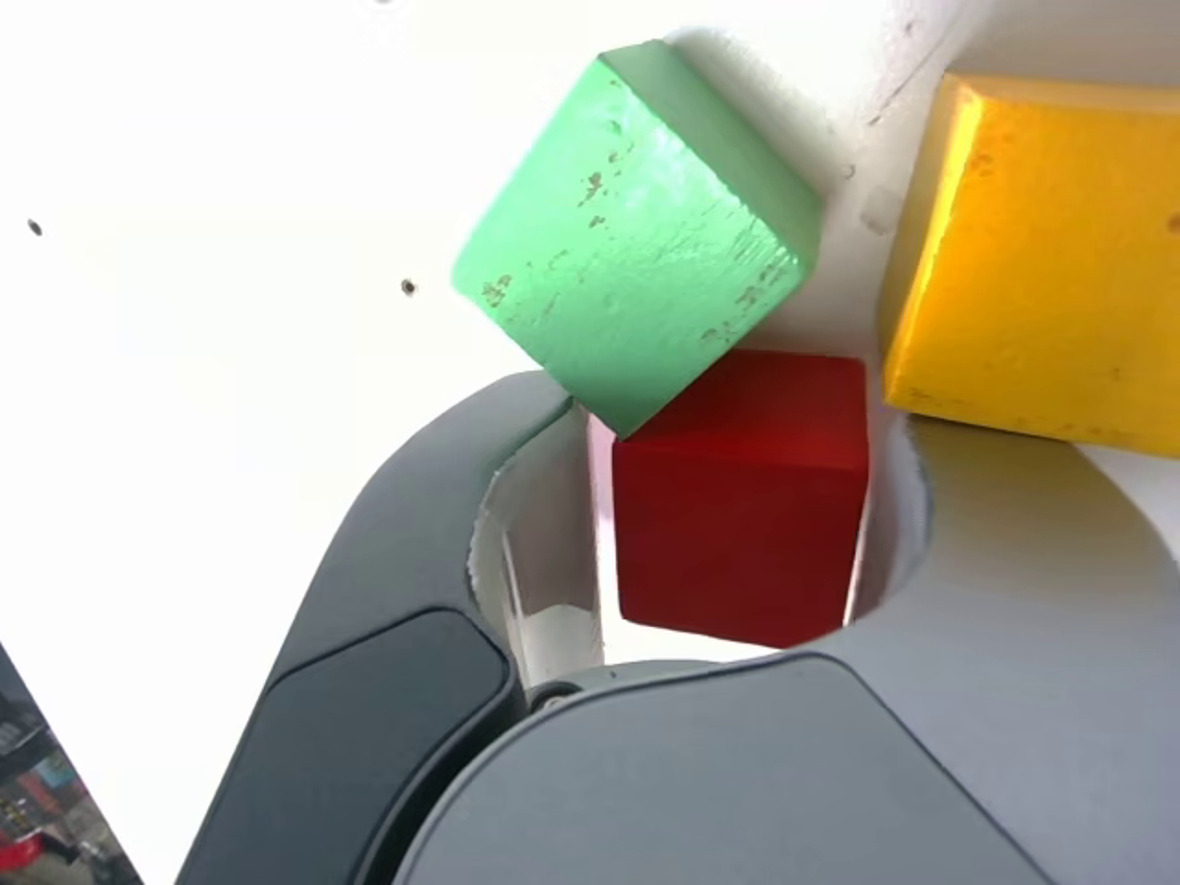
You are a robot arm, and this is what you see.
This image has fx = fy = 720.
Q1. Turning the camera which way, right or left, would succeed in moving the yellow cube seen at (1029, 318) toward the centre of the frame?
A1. right

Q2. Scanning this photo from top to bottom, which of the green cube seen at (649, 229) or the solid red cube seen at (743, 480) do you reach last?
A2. the solid red cube

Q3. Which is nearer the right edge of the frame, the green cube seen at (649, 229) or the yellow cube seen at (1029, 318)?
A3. the yellow cube

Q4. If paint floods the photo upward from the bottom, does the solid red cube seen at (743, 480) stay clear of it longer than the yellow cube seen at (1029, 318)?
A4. no

